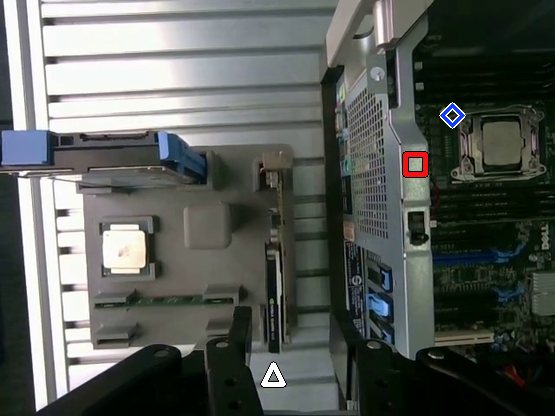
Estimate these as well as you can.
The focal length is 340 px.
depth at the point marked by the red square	0.197m
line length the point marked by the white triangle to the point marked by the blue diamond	0.335m
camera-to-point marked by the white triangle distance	0.372m
